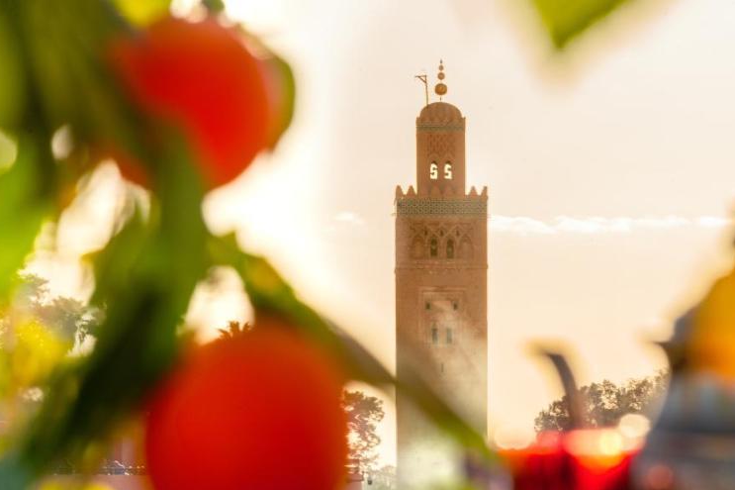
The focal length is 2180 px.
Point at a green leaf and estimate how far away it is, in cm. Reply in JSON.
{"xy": [131, 319], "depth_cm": 59.2}
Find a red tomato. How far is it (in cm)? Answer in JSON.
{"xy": [248, 439], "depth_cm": 58.9}
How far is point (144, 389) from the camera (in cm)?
59.0
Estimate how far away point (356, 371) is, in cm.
59.0
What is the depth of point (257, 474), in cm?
58.9
